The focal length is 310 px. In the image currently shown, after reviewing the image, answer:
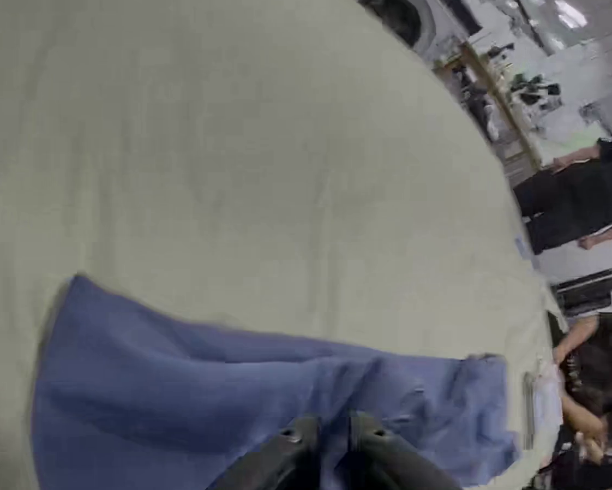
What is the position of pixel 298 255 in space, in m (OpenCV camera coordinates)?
(-0.005, 0.007, 0.206)

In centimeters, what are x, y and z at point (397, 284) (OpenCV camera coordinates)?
(8.4, 3.5, 27.3)

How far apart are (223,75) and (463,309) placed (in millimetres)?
371

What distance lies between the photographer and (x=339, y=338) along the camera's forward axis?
203 millimetres

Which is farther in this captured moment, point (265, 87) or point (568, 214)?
point (568, 214)

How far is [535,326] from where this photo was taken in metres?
0.674

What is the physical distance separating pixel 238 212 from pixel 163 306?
0.074 meters

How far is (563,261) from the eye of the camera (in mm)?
4067

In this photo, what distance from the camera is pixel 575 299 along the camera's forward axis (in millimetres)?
4237

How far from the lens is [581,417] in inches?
28.12

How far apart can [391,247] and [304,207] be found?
0.348ft

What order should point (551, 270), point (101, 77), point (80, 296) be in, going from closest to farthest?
point (80, 296) → point (101, 77) → point (551, 270)

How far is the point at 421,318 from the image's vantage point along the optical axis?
11.13 inches

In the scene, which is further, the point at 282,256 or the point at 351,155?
the point at 351,155

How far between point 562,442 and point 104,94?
4.747 ft

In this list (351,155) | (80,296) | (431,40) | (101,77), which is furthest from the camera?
(431,40)

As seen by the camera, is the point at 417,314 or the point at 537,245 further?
the point at 537,245

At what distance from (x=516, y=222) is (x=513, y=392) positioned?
2.353ft

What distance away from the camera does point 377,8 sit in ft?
3.680

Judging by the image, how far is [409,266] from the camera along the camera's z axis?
0.300 m

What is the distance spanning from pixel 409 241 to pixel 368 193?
0.071 m

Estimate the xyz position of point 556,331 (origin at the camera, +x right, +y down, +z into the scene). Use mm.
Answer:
(1041, 337, 978)

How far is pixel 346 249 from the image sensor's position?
0.241 m
